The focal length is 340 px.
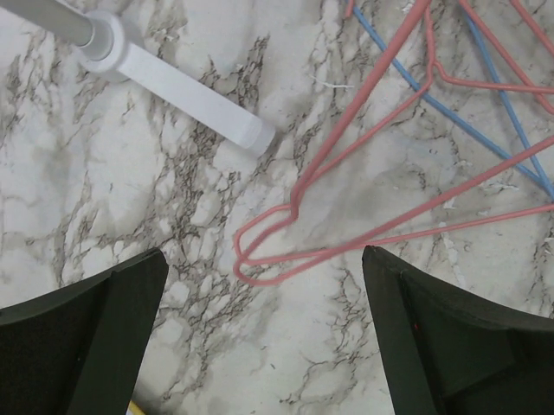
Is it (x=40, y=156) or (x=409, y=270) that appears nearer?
(x=409, y=270)

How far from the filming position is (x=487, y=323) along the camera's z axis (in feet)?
0.216

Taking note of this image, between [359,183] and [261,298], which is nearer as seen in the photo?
[359,183]

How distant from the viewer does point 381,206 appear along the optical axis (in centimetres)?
28.7

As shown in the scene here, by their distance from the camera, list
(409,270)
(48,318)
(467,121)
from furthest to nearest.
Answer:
1. (467,121)
2. (409,270)
3. (48,318)

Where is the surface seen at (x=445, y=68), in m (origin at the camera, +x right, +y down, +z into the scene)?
(0.130, -0.113, 0.265)

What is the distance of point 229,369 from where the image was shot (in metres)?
0.337

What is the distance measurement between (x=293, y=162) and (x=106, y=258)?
22.5cm

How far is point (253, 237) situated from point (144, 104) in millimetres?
168

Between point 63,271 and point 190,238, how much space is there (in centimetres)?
16.4

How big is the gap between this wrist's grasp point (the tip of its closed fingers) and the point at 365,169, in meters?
0.168

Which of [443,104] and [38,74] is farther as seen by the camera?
[38,74]

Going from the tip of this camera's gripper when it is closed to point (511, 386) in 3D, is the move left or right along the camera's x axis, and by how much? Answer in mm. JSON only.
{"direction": "right", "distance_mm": 48}

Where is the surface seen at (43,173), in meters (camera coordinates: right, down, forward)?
(-0.259, -0.042, 0.367)

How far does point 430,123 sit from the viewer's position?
0.271 metres

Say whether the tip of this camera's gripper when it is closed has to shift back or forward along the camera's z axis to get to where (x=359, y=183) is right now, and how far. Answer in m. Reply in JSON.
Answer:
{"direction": "forward", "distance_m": 0.140}

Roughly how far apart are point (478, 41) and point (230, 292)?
11.65 inches

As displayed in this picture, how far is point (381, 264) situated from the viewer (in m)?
0.124

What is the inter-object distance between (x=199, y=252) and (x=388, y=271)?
245mm

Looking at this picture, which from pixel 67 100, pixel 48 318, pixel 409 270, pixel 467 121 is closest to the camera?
pixel 48 318

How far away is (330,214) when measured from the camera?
0.297 m

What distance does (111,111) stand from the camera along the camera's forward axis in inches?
13.37

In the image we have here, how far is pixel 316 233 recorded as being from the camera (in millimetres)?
302

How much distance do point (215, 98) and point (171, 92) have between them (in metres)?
0.043

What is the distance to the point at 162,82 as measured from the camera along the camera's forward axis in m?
0.301

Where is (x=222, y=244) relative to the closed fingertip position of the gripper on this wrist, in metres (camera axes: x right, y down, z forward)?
(-0.048, 0.012, 0.175)

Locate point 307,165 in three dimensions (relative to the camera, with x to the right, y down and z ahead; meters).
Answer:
(0.024, -0.041, 0.298)
